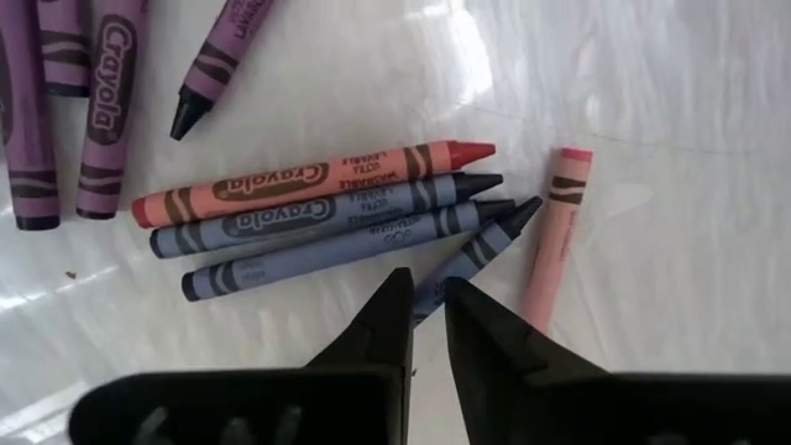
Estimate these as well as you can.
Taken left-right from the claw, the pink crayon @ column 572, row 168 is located 4.2cm to the right.
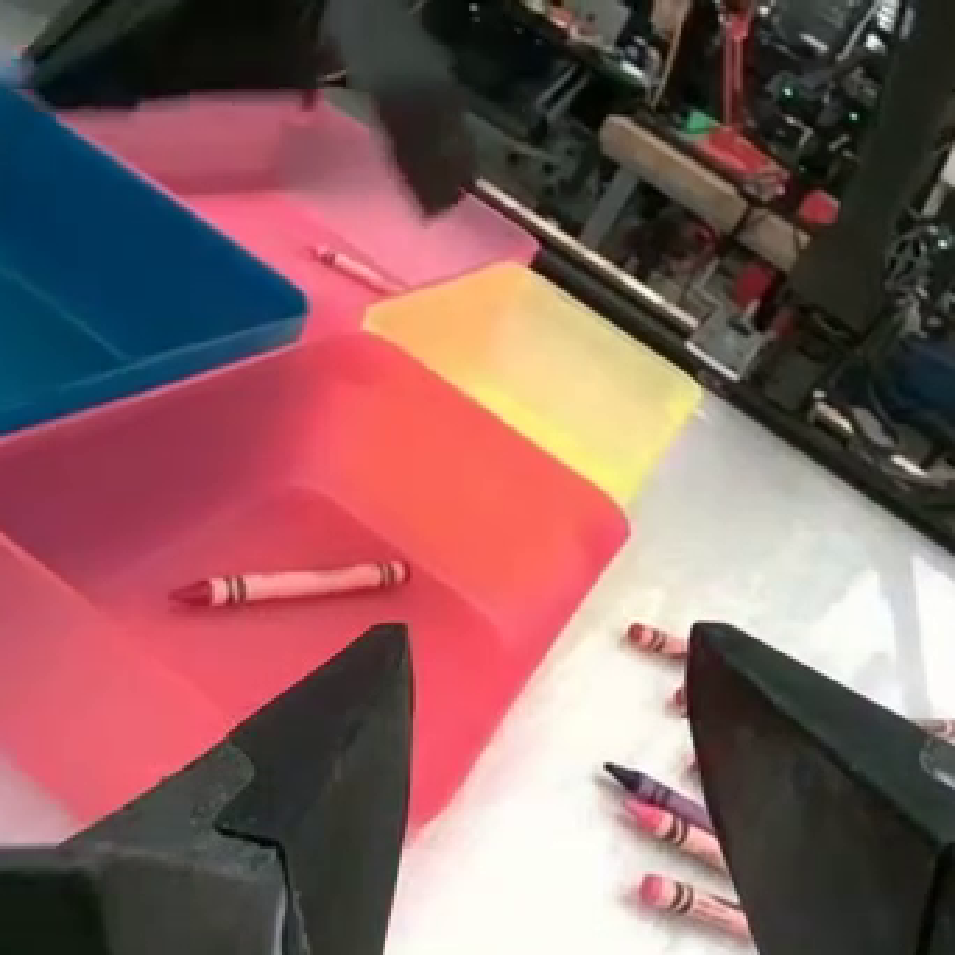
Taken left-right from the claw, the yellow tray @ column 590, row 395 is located 5.9cm to the right.
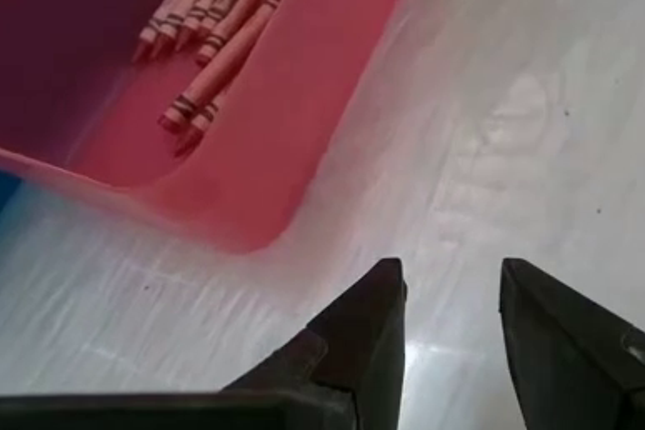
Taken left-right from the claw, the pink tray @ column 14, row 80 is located 15.6cm to the left.
